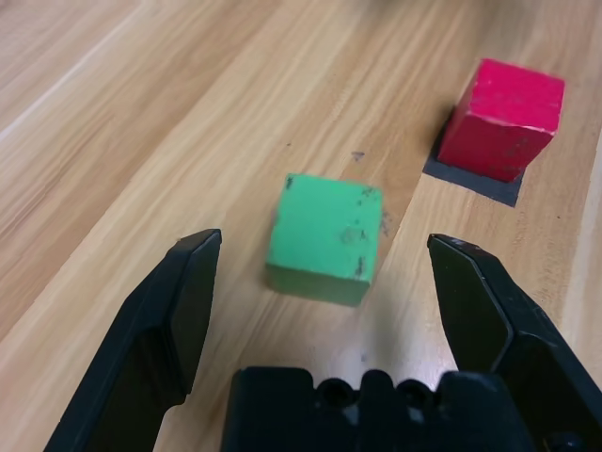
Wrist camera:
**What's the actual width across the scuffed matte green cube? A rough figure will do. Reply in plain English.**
Edge to edge, the scuffed matte green cube spans 0.04 m.

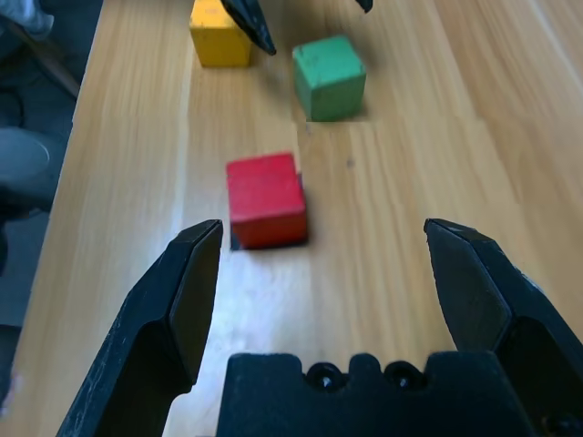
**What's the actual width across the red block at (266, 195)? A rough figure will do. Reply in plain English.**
Edge to edge, the red block at (266, 195) spans 0.04 m.

